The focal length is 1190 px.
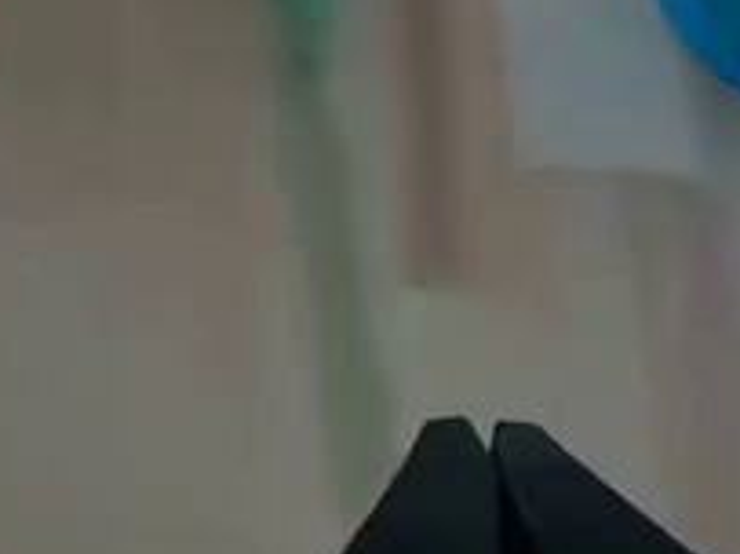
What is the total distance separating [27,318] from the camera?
168mm

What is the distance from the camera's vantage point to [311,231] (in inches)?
7.41

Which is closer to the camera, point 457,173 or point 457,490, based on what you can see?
point 457,490

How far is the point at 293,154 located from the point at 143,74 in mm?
27

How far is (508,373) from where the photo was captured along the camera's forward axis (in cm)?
19.3

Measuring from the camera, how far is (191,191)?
0.183 meters

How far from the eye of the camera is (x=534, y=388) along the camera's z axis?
7.61 inches

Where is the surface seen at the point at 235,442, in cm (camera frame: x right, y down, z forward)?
(-2.0, 2.4, 17.2)

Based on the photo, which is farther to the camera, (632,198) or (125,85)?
(632,198)

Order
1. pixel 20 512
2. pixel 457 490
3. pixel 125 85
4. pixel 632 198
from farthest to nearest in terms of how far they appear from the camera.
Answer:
1. pixel 632 198
2. pixel 125 85
3. pixel 20 512
4. pixel 457 490

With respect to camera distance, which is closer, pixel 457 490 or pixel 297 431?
pixel 457 490

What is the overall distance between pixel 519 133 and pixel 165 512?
0.299 ft

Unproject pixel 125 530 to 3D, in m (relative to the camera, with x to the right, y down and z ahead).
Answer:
(-0.034, 0.035, 0.163)

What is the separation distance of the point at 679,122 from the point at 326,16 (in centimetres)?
7.1

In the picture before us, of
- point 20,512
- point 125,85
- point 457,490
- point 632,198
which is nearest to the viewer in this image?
point 457,490

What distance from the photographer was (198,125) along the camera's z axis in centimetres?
18.7

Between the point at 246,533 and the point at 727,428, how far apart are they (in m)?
0.088

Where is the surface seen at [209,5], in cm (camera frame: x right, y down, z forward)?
(-2.6, -4.5, 19.5)

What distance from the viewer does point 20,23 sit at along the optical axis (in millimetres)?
182

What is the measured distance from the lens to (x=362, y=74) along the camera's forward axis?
201 mm

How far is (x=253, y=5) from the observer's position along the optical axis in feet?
0.649

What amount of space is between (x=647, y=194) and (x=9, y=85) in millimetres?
112

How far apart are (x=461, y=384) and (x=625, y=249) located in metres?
0.043
